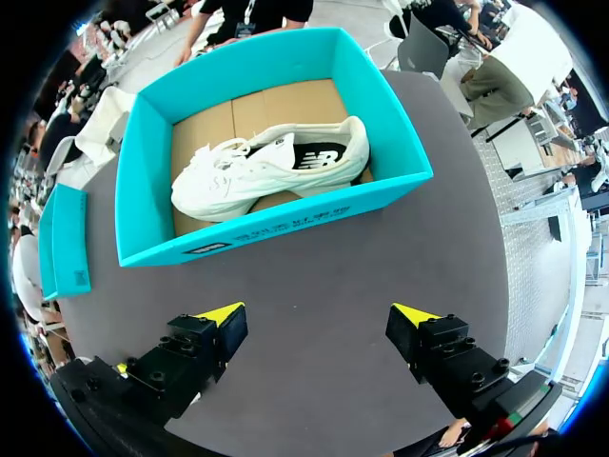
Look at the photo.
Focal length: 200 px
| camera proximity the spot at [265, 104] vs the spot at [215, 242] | the spot at [215, 242] |
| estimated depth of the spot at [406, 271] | 30.8 centimeters |
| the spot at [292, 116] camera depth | 31.4 centimeters |
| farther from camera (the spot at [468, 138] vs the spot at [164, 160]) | the spot at [468, 138] |
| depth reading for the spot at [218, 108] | 30.7 centimeters |
